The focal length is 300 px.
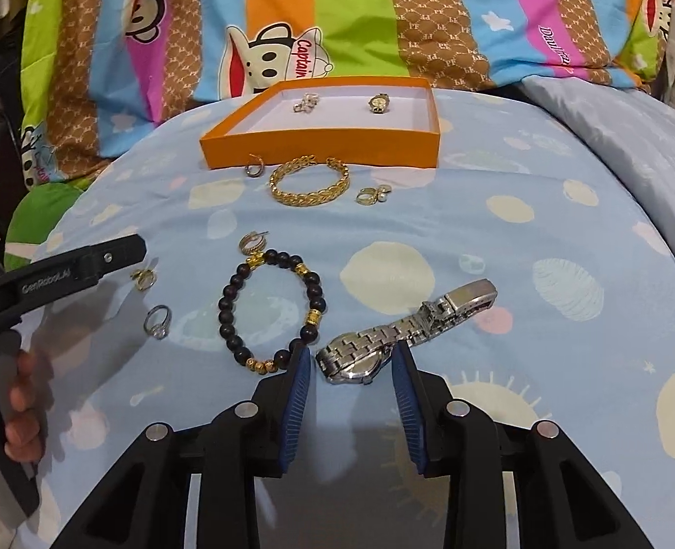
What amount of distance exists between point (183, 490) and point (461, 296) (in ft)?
0.43

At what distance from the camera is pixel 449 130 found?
270 mm

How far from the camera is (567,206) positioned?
0.18 metres

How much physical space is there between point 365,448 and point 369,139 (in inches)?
7.88

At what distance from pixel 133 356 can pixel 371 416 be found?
0.436 ft

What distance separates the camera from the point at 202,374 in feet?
0.43

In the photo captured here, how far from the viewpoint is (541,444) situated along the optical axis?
2.14 inches

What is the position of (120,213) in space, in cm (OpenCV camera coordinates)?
(-21.9, -6.1, 24.5)

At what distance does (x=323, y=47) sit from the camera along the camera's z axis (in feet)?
1.44

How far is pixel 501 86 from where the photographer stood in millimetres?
380

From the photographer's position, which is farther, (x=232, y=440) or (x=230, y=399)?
(x=230, y=399)

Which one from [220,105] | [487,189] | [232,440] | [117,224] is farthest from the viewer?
[220,105]

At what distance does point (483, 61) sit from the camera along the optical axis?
35.9 cm

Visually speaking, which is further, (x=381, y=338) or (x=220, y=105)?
(x=220, y=105)

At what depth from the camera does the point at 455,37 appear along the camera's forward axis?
39.3 centimetres

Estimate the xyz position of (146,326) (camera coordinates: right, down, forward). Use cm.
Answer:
(-11.3, 3.0, 15.3)

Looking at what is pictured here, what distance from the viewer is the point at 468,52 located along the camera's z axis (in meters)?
0.38

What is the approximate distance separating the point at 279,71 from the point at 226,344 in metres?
0.51

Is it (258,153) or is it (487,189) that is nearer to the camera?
(487,189)

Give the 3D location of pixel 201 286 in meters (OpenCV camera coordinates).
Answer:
(-0.081, 0.007, 0.168)

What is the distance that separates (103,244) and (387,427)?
0.17 m

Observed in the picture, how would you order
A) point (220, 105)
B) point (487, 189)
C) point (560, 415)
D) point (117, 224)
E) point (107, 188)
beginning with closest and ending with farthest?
1. point (560, 415)
2. point (487, 189)
3. point (117, 224)
4. point (107, 188)
5. point (220, 105)

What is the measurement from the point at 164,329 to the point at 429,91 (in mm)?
361
